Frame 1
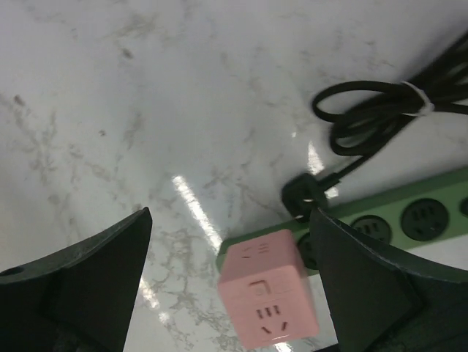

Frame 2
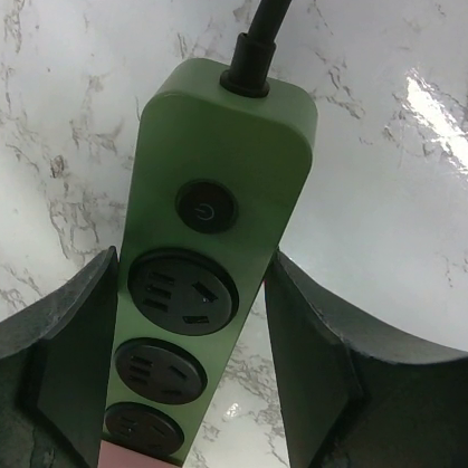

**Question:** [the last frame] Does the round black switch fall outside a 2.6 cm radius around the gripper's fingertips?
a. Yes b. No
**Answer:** a

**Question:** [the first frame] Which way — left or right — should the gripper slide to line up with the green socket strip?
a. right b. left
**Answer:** a

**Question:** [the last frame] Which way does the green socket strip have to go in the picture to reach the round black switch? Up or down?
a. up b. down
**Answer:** b

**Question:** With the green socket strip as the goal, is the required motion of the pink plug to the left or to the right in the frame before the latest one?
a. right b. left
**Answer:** a

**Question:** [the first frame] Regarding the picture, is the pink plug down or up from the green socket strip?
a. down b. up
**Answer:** a

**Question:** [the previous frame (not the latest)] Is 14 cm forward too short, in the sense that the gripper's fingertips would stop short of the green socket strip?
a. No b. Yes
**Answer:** a

